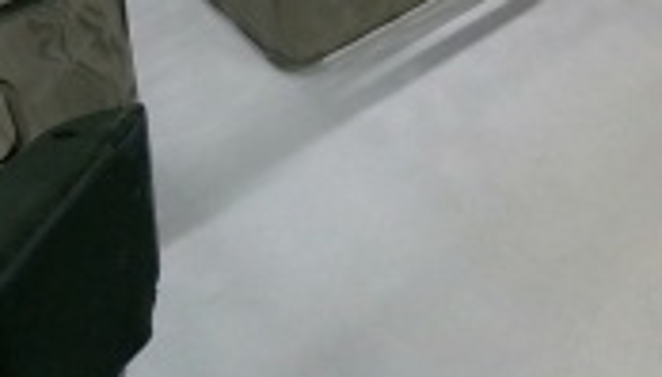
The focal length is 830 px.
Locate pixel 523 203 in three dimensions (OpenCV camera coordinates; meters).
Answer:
(0.057, 0.004, 0.243)

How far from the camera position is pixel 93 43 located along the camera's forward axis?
0.19 metres

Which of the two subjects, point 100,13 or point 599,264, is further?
point 599,264

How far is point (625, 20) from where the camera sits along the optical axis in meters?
0.29

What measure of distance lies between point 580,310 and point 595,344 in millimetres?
10

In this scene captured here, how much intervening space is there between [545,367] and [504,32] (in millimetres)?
125

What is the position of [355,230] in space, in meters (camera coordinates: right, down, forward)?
(0.007, 0.011, 0.235)

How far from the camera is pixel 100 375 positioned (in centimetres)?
8.4

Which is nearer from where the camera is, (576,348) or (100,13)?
(100,13)

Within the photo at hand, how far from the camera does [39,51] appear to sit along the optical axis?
0.605 ft

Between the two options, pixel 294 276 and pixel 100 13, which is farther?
pixel 294 276

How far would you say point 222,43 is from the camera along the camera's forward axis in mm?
275

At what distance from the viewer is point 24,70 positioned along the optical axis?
18.6 centimetres

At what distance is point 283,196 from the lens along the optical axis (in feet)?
0.79

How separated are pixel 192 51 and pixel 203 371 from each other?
0.362 feet

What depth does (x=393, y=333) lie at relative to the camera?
217 mm

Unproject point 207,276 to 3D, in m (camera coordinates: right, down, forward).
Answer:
(-0.032, 0.022, 0.225)

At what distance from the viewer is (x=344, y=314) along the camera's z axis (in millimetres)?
220

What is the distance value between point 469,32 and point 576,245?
3.53 inches

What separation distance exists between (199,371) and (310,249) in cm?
4.3

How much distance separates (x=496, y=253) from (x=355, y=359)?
0.167 feet
